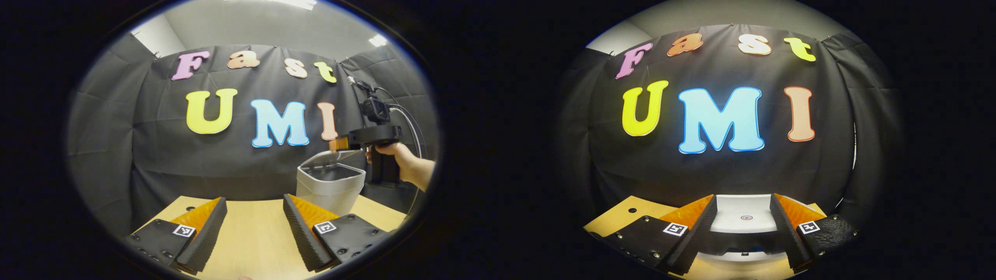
Using depth, how far is the surface at (x=222, y=150) from the worktop at (x=252, y=233) in millimeters? Answer in JSON.
=> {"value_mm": 560}
Using depth, how far is the black booth wall at (x=233, y=163) from the surface at (x=352, y=110) in millimeters? Answer in JSON.
=> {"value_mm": 1192}
Using depth, how far is the surface at (x=262, y=66) from the surface at (x=263, y=223) in millimeters? Answer in JSON.
=> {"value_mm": 1178}
Using depth, how far is the surface at (x=259, y=149) from the surface at (x=328, y=94) in millimeters? Answer in JSON.
=> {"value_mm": 814}
From the camera's point of view, which is nearer: the worktop at (x=252, y=233) or the surface at (x=328, y=94)? Answer in JSON.
=> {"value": "worktop at (x=252, y=233)"}
